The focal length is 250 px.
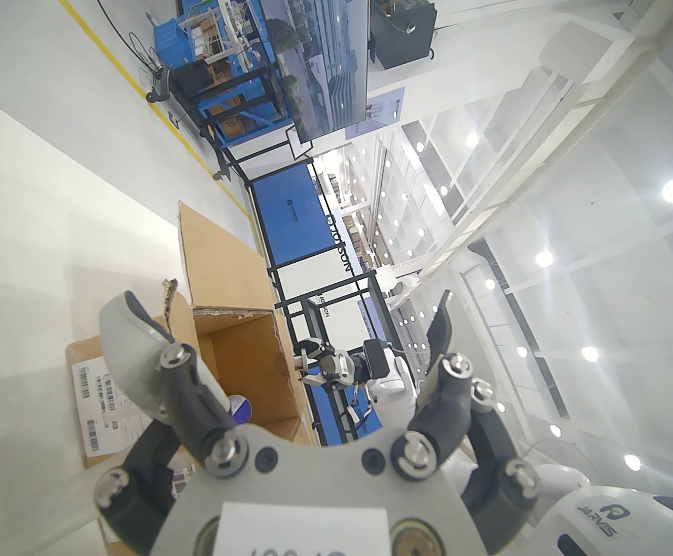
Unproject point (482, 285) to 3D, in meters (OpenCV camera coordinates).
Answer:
(3.381, 0.054, 5.206)

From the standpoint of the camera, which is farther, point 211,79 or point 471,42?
point 471,42

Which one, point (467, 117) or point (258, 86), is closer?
point (258, 86)

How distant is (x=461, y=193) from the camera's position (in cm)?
458.9

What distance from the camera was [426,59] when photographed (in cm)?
315.0

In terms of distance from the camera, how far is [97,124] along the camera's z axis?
4.132ft

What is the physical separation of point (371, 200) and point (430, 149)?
4.518 ft

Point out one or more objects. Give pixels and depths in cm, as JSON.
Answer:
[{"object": "shipping label", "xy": [104, 404], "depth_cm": 23.8}, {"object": "box", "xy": [232, 296], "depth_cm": 35.3}]

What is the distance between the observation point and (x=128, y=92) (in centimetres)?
161.7

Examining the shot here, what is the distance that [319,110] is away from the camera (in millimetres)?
2565

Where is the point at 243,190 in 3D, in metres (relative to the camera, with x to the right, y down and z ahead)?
(-1.149, -1.349, 3.686)

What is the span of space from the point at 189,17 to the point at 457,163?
4.466 m

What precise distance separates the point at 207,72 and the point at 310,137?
3.866ft

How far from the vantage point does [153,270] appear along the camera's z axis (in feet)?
1.449

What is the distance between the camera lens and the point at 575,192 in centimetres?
409.2

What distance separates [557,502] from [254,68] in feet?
10.958

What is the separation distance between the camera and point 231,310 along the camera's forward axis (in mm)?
363

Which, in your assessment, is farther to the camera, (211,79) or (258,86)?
(258,86)
